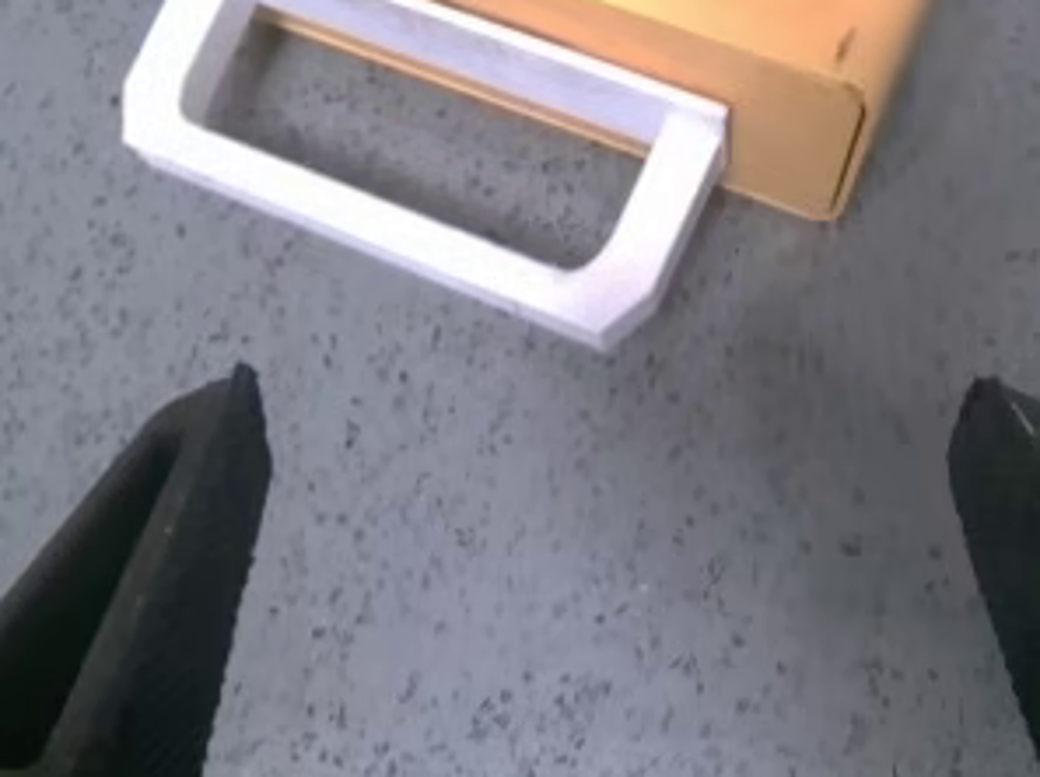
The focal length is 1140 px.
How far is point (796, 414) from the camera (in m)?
0.291
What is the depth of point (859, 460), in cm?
28.7
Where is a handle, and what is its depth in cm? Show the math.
Location: (593, 299)
Opposite edges: (367, 248), (454, 12)
Size in pixels = sqrt((454 - 367)^2 + (248 - 12)^2) = 252 px
Physical size: about 5.8 cm
Depth = focal length * physical size / size in pixels = 1140 * 5.8 / 252 = 26.2 cm
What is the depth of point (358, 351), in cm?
31.2
